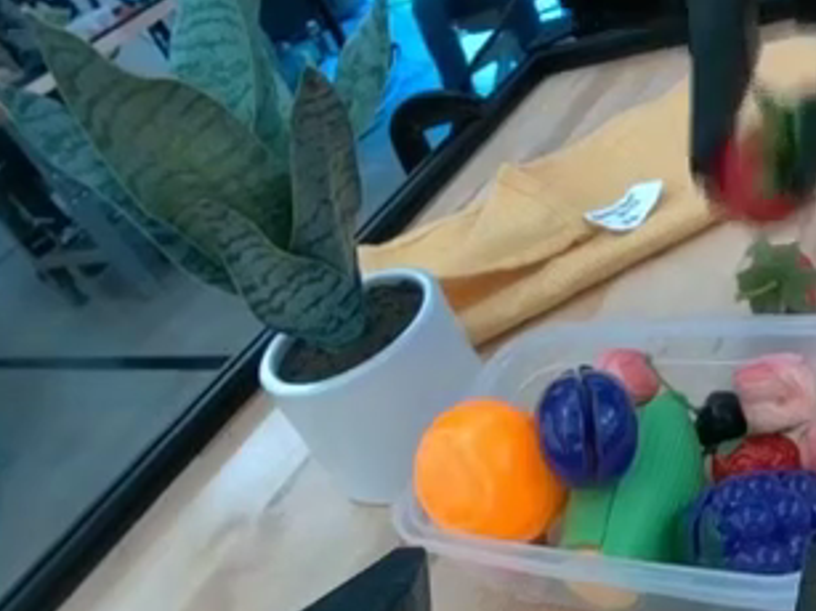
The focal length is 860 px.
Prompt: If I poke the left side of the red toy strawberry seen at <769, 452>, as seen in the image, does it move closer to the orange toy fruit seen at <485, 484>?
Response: no

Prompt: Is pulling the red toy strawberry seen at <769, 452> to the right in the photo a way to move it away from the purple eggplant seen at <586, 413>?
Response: yes

